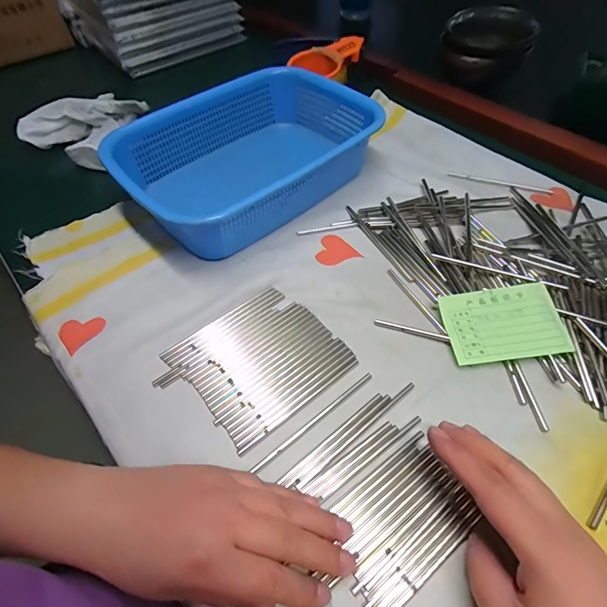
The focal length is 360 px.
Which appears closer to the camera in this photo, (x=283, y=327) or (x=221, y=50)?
(x=283, y=327)

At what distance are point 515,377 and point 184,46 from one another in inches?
29.70

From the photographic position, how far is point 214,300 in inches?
13.66

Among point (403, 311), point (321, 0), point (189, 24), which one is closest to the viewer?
point (403, 311)

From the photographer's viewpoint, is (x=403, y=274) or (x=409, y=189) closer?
(x=403, y=274)

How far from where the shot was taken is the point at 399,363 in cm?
30.8

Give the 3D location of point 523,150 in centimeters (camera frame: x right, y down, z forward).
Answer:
(31.4, -21.8, 51.6)

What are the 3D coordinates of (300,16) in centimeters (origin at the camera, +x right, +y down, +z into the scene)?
(-0.9, -82.1, 103.3)

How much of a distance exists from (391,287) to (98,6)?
60.8cm

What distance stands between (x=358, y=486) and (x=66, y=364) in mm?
262

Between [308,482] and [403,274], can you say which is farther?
[403,274]

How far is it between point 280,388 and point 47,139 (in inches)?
19.67

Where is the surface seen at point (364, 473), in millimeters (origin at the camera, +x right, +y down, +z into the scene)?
(44, 121, 258)

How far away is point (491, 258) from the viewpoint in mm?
361

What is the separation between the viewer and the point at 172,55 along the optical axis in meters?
0.655

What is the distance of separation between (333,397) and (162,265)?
224 millimetres

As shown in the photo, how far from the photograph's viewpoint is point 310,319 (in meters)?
0.333

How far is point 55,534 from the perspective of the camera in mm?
204

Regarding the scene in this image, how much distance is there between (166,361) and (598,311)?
0.383 m

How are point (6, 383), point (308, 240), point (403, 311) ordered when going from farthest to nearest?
point (6, 383) > point (308, 240) > point (403, 311)

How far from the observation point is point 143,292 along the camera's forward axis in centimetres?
36.0

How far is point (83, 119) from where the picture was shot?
0.512 meters

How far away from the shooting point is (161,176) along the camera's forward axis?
45.8 cm
